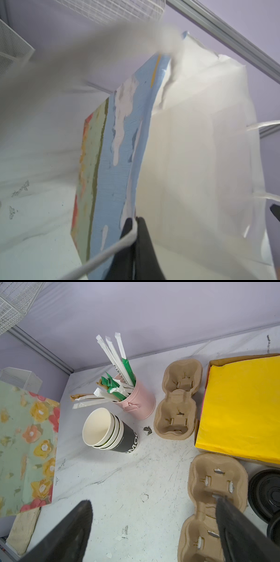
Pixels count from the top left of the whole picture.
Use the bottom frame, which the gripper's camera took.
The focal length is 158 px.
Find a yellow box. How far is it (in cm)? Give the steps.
Pixel: (265, 408)
Edge pixels: (263, 461), (271, 354)
Apparent span = sqrt((271 - 263)**2 + (461 - 354)**2) = 107 px
Real span ~ 20.9 cm
Depth = focal length * real span / apparent span = 158 * 20.9 / 107 = 30.9 cm
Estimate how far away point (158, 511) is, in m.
0.375
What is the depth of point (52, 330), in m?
0.620
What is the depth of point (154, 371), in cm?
54.5
